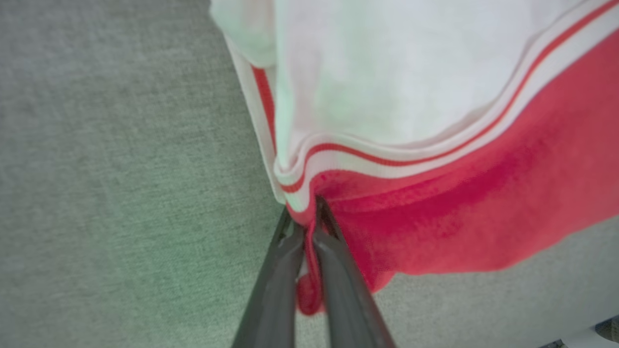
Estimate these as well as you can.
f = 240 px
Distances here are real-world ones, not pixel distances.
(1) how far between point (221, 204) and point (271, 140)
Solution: 3.0 cm
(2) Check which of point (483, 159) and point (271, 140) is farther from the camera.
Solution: Point (483, 159)
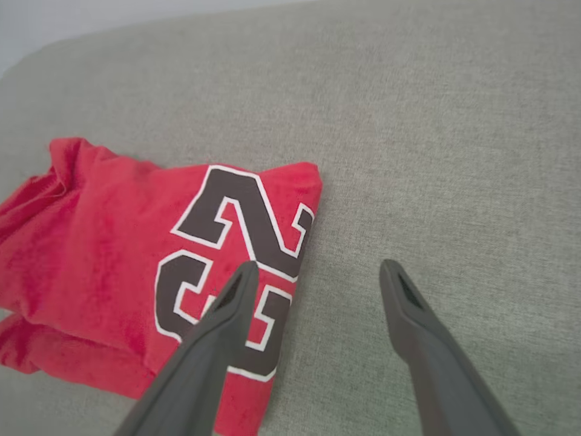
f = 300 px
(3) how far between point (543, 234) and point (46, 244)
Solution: 28.9 cm
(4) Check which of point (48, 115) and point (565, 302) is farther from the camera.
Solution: Point (48, 115)
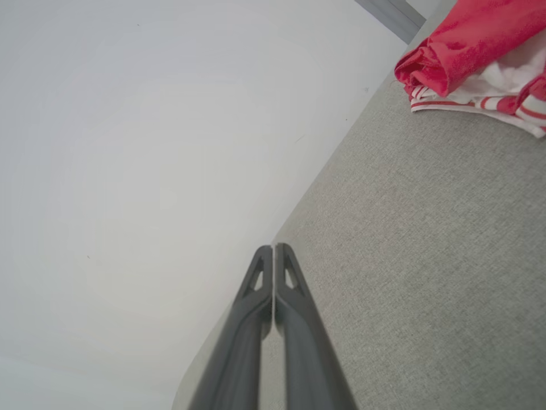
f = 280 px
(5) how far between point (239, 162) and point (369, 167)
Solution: 35.9 cm
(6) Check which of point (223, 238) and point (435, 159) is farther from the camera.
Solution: Point (223, 238)
